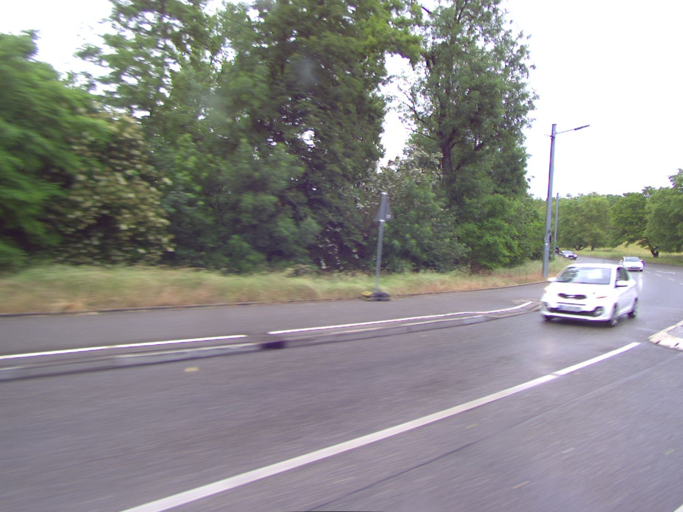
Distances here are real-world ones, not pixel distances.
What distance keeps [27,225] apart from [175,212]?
4.64 meters

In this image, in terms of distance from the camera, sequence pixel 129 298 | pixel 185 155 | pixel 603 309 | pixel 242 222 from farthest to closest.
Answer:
1. pixel 242 222
2. pixel 185 155
3. pixel 603 309
4. pixel 129 298

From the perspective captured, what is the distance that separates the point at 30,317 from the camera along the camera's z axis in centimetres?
692

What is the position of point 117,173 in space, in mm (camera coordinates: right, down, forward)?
(-6430, -2273, 11999)

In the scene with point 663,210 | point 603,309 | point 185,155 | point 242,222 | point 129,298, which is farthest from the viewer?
point 663,210

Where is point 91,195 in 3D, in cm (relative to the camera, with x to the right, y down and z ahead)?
(-675, -157, 1128)

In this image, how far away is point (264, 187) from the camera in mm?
13810

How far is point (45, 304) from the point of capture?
24.7 ft

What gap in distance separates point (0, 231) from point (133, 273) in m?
4.87

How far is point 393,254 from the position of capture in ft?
60.4

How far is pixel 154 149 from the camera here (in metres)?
12.8

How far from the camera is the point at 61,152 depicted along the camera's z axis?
10014 mm

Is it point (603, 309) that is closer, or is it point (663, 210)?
point (603, 309)

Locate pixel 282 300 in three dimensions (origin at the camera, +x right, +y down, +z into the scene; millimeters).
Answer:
(-1439, 1043, 10157)

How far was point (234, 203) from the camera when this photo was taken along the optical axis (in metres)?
14.8

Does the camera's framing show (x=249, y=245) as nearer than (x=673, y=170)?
Yes

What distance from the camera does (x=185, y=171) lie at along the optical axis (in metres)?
13.5

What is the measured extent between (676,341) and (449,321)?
4.15m

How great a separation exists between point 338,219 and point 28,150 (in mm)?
11361

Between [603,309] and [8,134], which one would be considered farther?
[603,309]

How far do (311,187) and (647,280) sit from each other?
23.7 m

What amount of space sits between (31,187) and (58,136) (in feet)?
5.44

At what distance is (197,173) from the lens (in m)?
13.9
